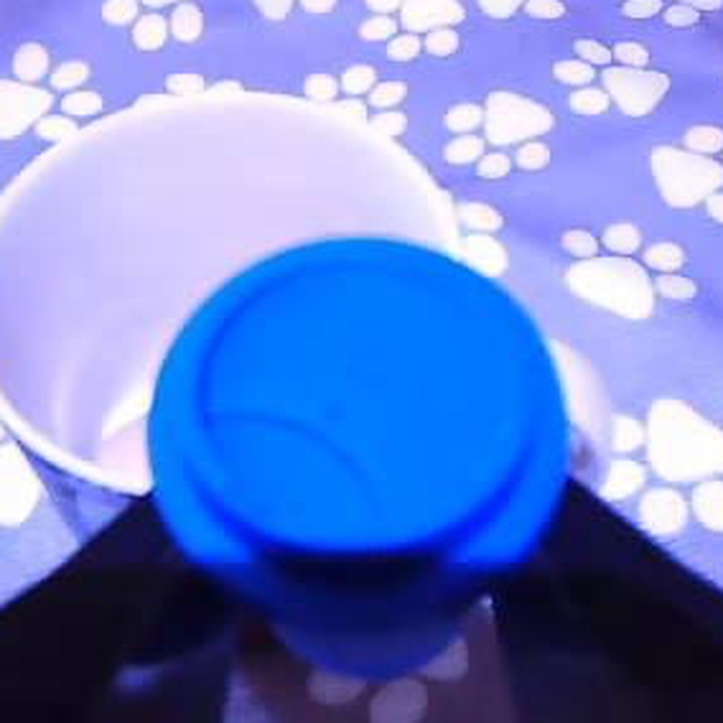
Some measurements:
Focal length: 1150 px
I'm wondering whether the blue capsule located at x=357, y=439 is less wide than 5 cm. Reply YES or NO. YES.
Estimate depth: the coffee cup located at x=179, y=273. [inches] 9.1 in.
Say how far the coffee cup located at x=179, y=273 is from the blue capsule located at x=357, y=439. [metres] 0.145 m.
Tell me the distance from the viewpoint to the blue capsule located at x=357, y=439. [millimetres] 91 mm.
